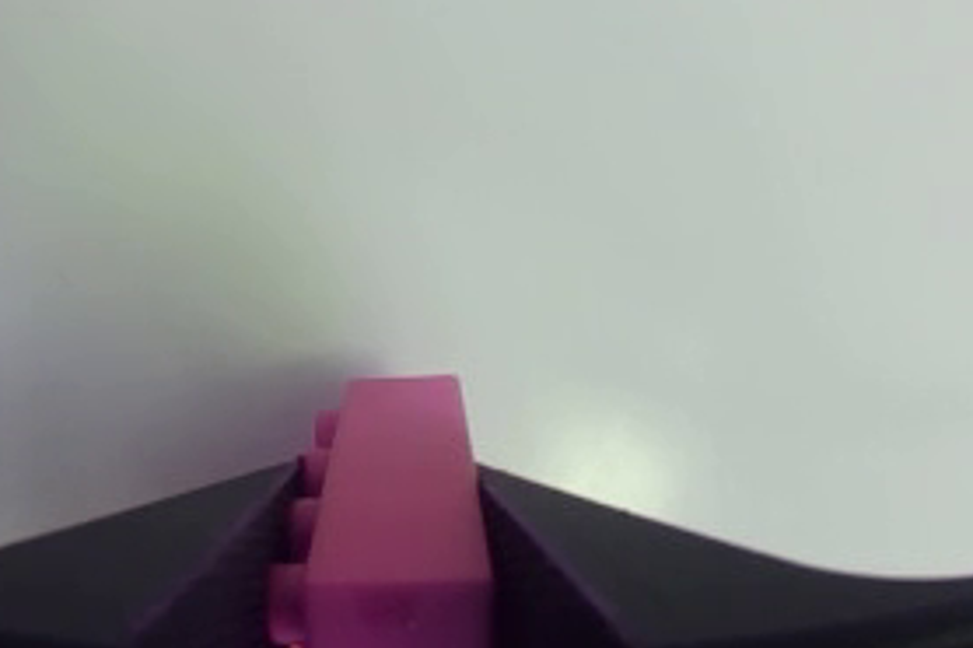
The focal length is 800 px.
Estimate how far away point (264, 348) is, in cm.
14.8
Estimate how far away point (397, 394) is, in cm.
14.8
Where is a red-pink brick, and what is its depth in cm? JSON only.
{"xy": [397, 555], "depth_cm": 9.3}
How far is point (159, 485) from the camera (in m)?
0.141
